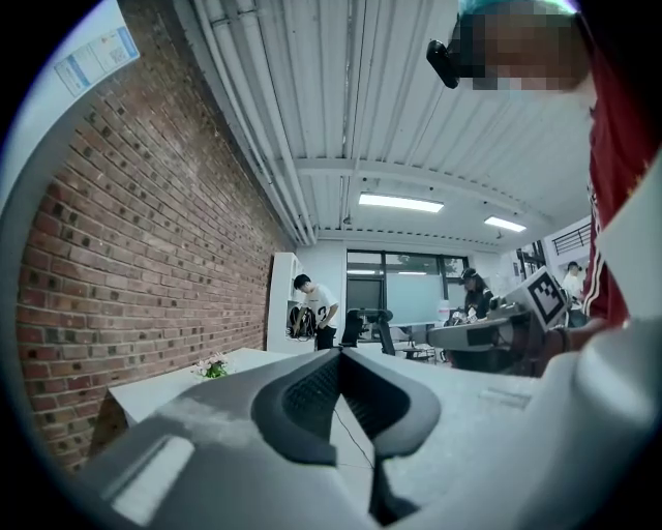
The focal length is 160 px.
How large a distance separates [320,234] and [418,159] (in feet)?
7.64

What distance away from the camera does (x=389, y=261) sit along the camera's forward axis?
361.2 centimetres

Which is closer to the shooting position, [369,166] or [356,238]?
[369,166]

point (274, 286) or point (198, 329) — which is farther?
point (274, 286)

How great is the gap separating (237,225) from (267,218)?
2.215ft

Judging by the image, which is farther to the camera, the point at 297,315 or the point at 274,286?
the point at 297,315

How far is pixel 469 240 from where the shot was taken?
10.750 feet

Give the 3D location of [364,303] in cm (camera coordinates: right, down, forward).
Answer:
(68.1, 82.3, 341.8)

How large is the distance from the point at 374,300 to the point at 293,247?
2137mm

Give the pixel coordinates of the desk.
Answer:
(167, 389)

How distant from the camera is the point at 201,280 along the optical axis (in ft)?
2.84

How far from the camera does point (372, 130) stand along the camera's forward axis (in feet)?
4.17

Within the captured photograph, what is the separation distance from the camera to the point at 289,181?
168.8 cm

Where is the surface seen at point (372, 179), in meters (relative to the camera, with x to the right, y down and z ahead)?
(0.524, -1.194, 1.925)

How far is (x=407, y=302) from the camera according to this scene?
336.6 centimetres

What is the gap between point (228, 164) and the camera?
100.3cm

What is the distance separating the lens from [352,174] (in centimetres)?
165.0

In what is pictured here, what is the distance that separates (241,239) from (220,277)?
17.46 inches
